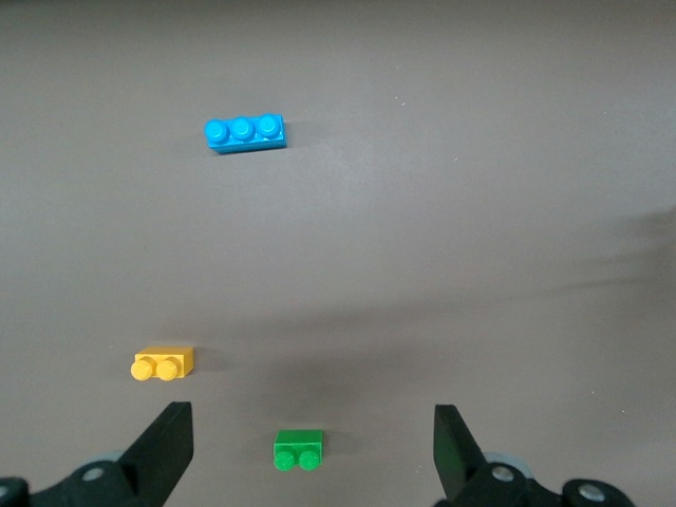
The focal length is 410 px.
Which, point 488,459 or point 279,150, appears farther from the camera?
point 488,459

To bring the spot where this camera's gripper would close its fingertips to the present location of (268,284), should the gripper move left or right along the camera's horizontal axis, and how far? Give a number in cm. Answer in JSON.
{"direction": "left", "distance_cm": 8.8}

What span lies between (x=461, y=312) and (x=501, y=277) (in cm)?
7.3

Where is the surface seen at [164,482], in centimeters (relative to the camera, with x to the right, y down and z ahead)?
(-5.5, 7.0, 12.6)

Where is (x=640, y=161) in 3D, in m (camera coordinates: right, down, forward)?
(0.412, -0.134, 0.558)

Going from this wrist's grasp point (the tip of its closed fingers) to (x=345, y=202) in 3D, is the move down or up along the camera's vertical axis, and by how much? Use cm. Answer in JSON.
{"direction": "up", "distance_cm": 13.7}

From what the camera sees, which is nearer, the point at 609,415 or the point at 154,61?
the point at 154,61

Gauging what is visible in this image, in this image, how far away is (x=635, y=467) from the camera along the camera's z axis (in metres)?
0.591

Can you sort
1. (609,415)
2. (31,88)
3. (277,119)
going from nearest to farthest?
(277,119), (31,88), (609,415)

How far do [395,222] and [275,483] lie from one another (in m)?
0.405

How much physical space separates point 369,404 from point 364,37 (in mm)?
496

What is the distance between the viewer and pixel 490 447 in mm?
583

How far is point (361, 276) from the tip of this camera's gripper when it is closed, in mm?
398

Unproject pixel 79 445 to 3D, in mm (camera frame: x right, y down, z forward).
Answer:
(-365, 261, 566)

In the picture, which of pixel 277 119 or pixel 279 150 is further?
pixel 279 150

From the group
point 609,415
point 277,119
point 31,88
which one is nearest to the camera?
point 277,119

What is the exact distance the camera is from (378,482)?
582 mm

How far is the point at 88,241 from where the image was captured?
54.5 cm

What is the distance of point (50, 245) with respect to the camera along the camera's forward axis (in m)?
0.544

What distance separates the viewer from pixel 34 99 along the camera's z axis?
52.9cm

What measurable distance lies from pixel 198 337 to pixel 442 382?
13.55 inches

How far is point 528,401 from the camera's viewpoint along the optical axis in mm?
579

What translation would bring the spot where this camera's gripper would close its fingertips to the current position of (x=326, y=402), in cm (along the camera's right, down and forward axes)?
(-1.0, 14.0, 40.6)

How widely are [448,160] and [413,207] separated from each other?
0.079 m

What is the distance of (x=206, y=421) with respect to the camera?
0.568 m

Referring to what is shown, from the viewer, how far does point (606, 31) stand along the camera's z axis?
1.783 ft

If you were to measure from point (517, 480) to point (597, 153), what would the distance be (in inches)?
22.84
